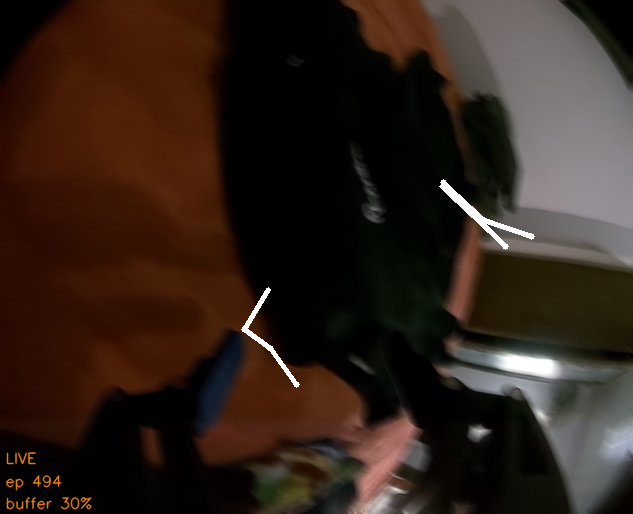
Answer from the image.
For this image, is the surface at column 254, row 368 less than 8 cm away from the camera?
No.
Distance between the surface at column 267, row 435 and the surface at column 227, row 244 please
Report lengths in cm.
14.0 cm.
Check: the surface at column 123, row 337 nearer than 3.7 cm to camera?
No.
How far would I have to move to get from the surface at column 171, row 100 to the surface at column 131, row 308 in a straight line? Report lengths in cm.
9.3 cm.
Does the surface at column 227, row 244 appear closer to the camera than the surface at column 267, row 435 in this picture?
Yes.
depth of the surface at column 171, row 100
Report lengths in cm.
7.7 cm.
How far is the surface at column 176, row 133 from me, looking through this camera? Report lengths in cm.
8.3 cm.
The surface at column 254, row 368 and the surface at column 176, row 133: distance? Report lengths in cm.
13.3 cm.
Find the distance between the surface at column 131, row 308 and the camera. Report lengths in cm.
8.1 cm.
